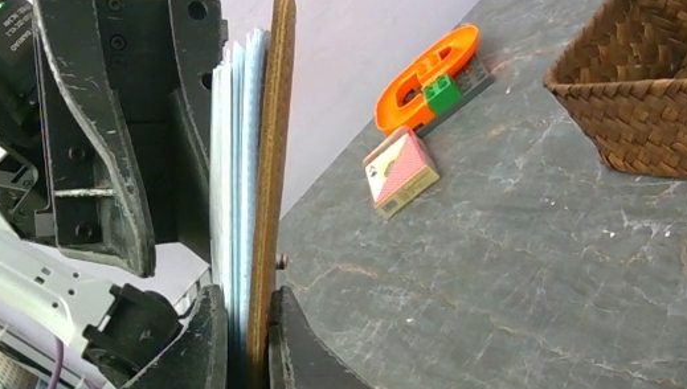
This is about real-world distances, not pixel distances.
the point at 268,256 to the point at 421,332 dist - 34.0 centimetres
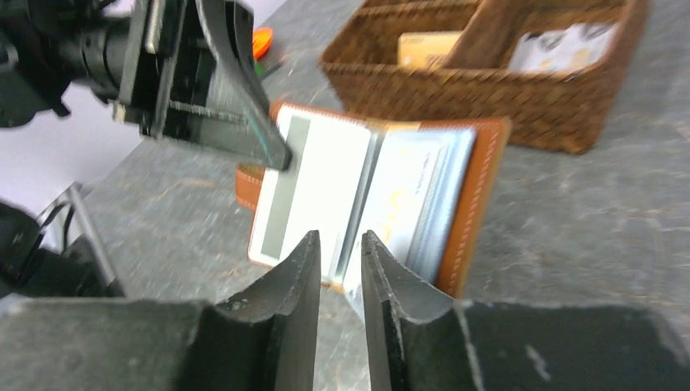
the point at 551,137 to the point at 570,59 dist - 10.4 centimetres
